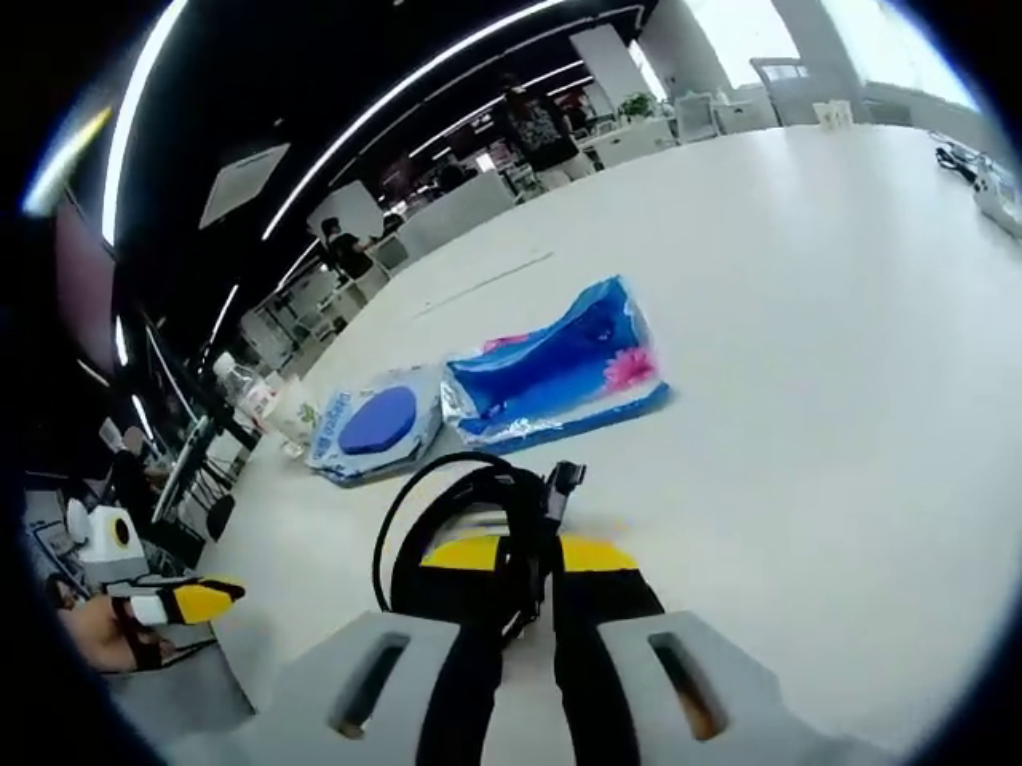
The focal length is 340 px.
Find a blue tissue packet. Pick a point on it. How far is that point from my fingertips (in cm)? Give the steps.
Where the fingertips would meet: pixel (554, 525), depth ~ 12.8 cm
Blue tissue packet: pixel (559, 371), depth ~ 20.8 cm
Forward = object depth - fingertip depth = 20.8 - 12.8 = 8.0 cm
Right of the fingertips ~ 0.9 cm
Down from the fingertips ~ -6.6 cm
Total distance = sqrt(forward**2 + right**2 + down**2) = sqrt(8.0**2 + 0.9**2 + (-6.6)**2) = 10.4 cm
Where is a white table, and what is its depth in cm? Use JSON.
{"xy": [799, 319], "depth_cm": 14.6}
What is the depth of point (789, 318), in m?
0.151
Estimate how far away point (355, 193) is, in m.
4.179
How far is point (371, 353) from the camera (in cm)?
51.7
